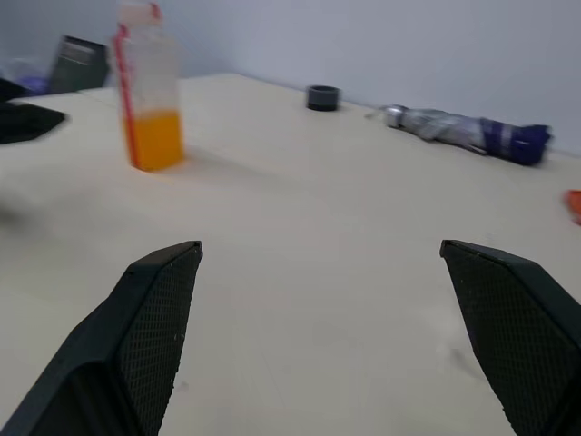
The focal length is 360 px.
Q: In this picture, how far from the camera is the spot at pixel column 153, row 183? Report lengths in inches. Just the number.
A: 14.5
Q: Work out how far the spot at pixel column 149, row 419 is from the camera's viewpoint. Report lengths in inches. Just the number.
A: 2.6
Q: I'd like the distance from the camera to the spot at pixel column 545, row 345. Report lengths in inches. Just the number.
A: 2.5
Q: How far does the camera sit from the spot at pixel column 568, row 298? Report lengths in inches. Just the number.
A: 2.6
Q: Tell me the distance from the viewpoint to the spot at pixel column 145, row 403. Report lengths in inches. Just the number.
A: 2.6
